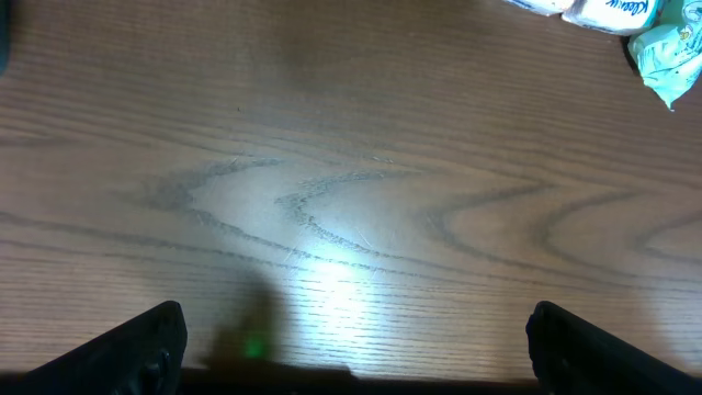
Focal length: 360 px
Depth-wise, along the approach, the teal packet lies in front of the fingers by 7.8 inches.
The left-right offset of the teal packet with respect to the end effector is 8.6 inches right.
